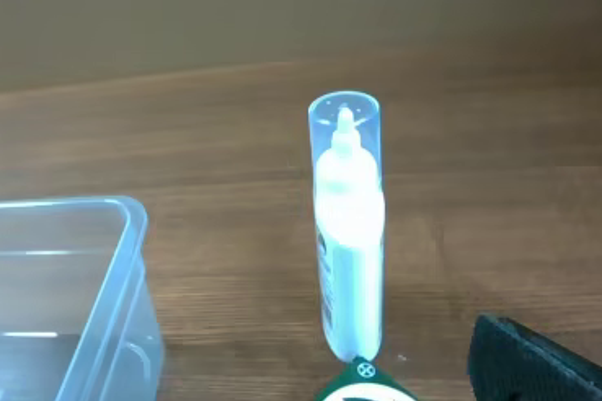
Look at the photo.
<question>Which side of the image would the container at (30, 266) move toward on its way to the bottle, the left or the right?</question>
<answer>right</answer>
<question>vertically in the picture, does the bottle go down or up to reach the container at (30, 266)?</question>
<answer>down</answer>
